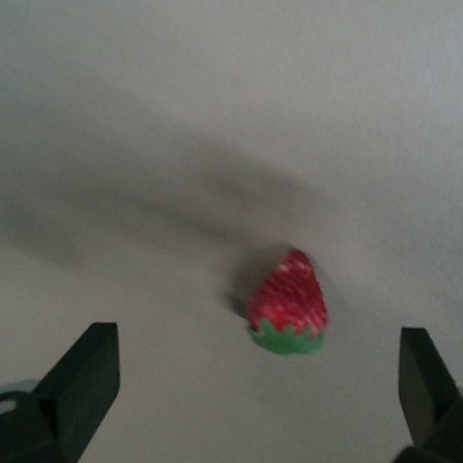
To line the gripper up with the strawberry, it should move 1 cm right and 1 cm up.
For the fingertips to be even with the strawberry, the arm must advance 2 cm.
